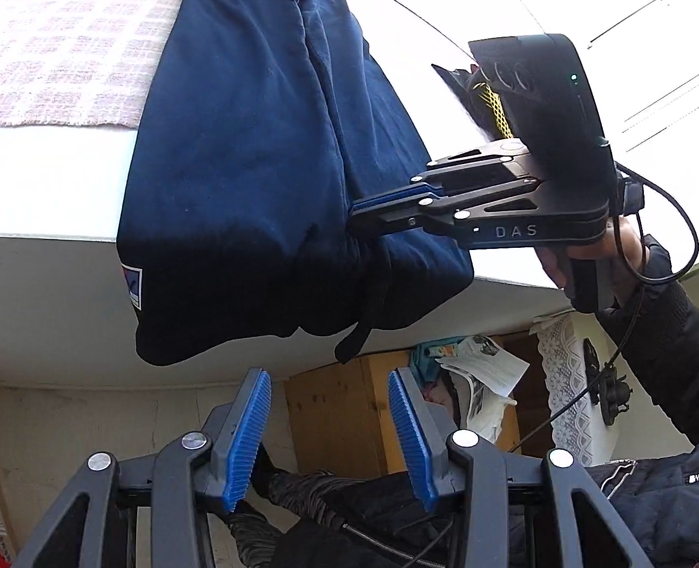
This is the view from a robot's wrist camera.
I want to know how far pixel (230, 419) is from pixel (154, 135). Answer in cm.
Approximately 16.1 centimetres.
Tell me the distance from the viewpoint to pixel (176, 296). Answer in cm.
Approximately 16.9 centimetres.
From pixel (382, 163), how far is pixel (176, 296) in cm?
Approximately 18.7 centimetres.
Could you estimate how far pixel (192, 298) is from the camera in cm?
Approximately 17.7 centimetres.
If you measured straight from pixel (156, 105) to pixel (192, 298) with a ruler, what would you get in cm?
Approximately 12.4 centimetres.
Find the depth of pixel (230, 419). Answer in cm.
Approximately 8.0 centimetres.
